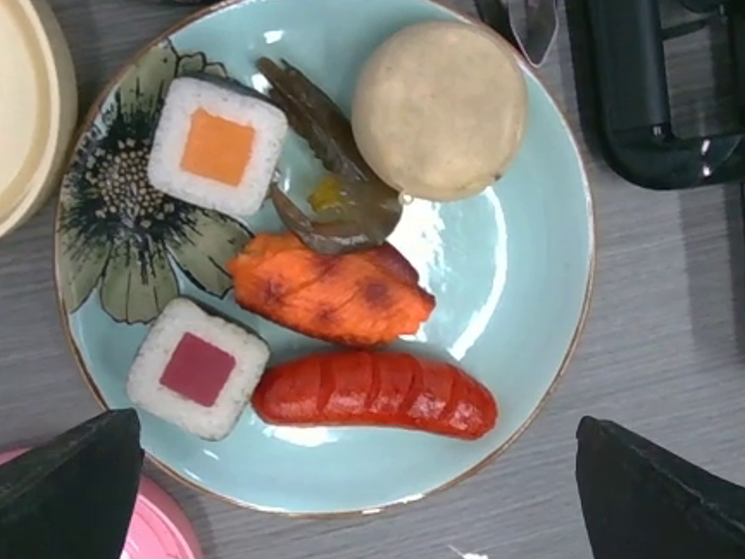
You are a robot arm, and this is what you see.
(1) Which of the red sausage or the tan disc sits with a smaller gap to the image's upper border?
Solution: the tan disc
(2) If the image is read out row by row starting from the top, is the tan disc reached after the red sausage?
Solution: no
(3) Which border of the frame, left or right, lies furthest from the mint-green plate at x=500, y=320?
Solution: left
